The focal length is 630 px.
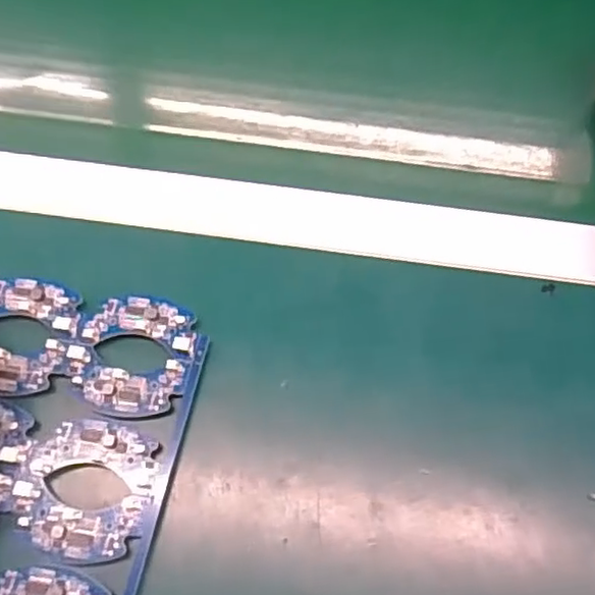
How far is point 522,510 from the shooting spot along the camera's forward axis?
29.7cm

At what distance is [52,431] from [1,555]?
0.059 metres

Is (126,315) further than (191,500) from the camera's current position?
Yes

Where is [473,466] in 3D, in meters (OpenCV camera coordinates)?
(0.088, 0.084, 0.308)

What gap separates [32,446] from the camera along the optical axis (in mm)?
318

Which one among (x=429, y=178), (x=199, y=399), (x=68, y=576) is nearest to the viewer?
(x=68, y=576)

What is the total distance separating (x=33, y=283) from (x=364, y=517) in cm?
22.0

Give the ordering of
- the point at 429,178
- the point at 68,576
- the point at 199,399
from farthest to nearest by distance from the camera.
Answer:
the point at 429,178 → the point at 199,399 → the point at 68,576

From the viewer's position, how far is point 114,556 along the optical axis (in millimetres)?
295

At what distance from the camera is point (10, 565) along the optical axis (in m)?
0.297

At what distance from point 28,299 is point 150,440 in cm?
10.8

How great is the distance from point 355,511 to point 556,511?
98 millimetres

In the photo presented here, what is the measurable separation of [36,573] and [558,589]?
9.38 inches

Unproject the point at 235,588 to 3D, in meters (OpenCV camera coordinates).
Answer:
(-0.027, 0.133, 0.290)

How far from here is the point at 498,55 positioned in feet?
3.378

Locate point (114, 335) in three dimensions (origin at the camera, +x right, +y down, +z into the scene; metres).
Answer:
(-0.096, 0.021, 0.344)

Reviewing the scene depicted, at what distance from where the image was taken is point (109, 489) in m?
0.308

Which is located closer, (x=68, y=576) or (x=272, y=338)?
(x=68, y=576)

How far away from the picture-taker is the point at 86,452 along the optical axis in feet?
1.039

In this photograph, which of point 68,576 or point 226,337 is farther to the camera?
point 226,337

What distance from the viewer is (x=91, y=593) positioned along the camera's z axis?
288mm

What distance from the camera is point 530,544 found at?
289 mm

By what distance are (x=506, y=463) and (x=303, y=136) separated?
0.239m
